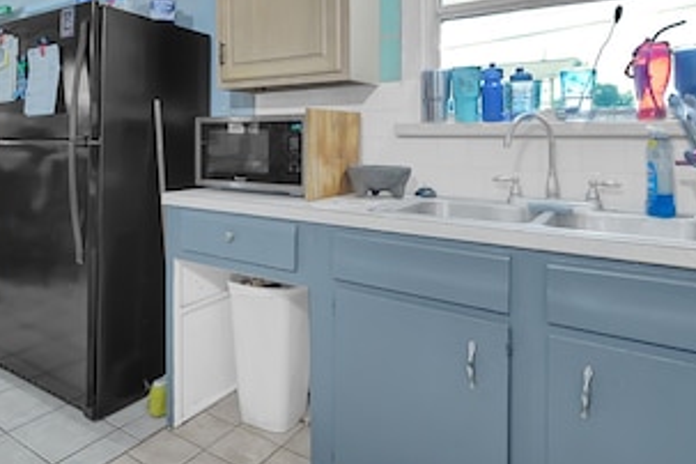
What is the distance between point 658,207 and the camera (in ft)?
5.86

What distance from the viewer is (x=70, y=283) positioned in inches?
82.0

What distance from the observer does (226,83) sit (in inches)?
88.5

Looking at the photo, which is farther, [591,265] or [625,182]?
[625,182]

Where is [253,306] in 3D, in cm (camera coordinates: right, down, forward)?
(-37, 27, 213)

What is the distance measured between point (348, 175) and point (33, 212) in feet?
4.38

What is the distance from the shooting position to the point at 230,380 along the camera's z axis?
2.54 m

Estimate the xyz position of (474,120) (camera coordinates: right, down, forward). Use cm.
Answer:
(42, -42, 213)

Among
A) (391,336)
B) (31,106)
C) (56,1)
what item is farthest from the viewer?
(56,1)

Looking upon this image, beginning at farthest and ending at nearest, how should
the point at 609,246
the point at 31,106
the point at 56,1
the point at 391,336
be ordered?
the point at 56,1 > the point at 31,106 > the point at 391,336 > the point at 609,246

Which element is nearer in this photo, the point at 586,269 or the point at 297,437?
the point at 586,269

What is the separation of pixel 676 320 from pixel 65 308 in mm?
1920

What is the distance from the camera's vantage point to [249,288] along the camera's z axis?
2133mm

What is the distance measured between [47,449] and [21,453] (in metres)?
0.09

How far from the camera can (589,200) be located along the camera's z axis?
199 cm

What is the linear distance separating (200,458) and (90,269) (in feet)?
2.55

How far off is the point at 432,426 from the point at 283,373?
0.69 m

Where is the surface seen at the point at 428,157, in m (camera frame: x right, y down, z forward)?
(0.27, -0.29, 2.19)

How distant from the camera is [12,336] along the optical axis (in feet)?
7.56

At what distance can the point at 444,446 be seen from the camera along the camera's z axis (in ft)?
5.58

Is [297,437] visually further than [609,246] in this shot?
Yes

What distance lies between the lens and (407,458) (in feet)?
5.79

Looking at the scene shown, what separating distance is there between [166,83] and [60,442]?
1467 mm
